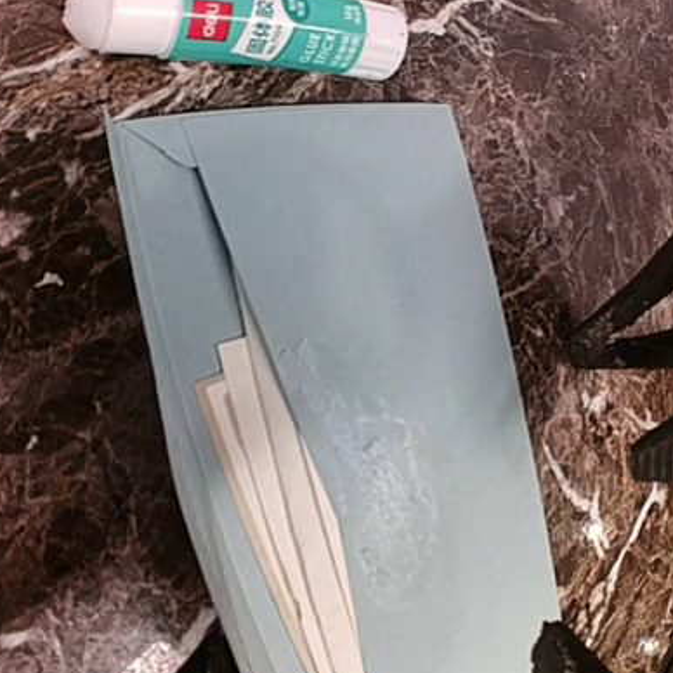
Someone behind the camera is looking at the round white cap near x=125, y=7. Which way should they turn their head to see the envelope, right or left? right
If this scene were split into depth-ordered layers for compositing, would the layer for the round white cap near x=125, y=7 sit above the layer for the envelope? yes
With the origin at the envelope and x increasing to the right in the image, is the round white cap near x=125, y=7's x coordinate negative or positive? negative
